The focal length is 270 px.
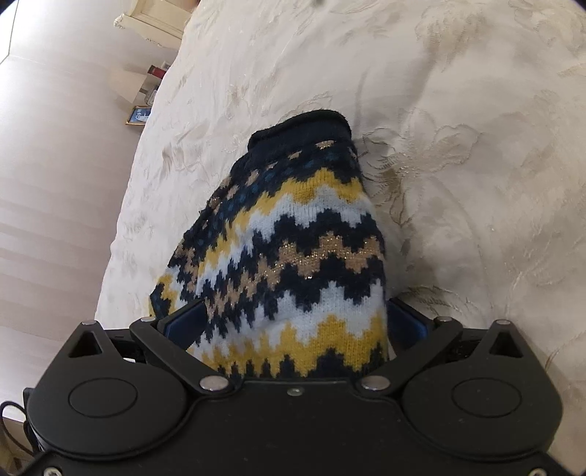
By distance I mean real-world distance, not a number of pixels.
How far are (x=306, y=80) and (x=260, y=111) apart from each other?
2.31 inches

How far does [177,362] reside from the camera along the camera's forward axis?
64 mm

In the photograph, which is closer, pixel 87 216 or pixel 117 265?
pixel 117 265

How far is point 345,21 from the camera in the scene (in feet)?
0.539

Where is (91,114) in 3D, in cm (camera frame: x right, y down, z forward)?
(-136.3, -85.7, 124.6)

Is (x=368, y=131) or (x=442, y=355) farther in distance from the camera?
(x=368, y=131)

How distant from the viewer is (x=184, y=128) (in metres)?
0.388

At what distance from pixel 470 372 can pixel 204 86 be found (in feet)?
1.683

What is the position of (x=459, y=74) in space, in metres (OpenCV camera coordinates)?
(0.082, -0.087, 0.100)

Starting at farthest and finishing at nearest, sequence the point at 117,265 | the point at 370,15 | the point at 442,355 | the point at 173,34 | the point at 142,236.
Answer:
the point at 173,34 → the point at 117,265 → the point at 142,236 → the point at 370,15 → the point at 442,355

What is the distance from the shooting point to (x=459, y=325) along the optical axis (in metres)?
0.079

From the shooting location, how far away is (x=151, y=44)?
45.46 inches

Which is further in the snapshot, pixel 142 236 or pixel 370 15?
pixel 142 236

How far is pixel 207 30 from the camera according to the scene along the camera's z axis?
2.118 feet

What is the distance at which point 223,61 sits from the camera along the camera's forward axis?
1.222ft

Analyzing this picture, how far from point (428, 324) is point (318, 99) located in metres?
0.164

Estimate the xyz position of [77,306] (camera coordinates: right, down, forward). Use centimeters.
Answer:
(-119.4, 33.5, 108.2)

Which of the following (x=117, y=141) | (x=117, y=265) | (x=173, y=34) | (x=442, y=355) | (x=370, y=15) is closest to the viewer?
(x=442, y=355)

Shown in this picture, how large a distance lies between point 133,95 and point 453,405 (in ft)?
6.460

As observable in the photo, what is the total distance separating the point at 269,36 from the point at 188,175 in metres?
0.210

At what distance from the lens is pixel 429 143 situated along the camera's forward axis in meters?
0.113

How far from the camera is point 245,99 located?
0.260 m

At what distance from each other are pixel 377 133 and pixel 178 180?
0.973 feet
